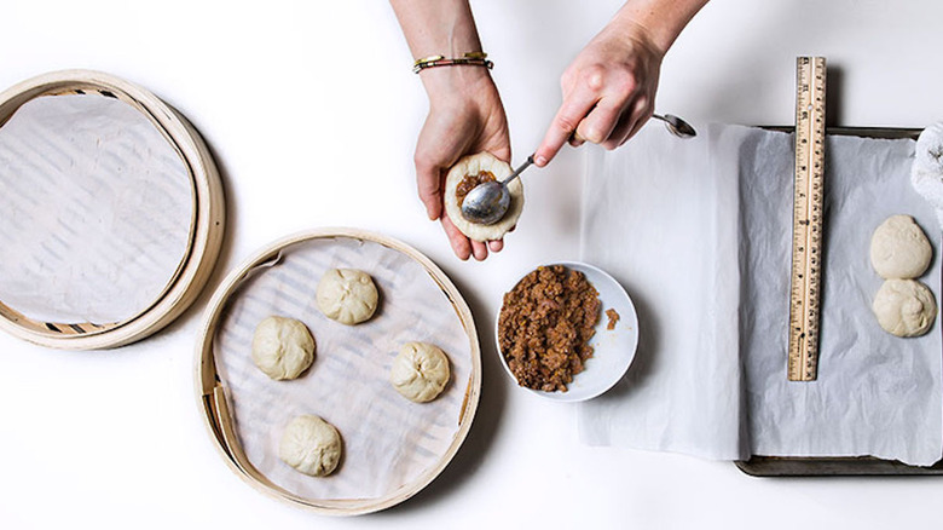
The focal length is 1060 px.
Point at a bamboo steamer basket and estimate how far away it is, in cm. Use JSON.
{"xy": [220, 399], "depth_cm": 101.7}
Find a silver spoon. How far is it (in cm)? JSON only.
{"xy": [498, 194], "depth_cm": 94.3}
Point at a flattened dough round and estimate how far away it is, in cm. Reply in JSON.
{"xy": [499, 176], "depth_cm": 96.7}
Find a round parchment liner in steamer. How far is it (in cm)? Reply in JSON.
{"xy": [340, 372], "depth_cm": 103.2}
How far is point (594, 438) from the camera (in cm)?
103.9
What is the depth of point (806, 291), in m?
1.034
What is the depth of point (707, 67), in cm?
106.6
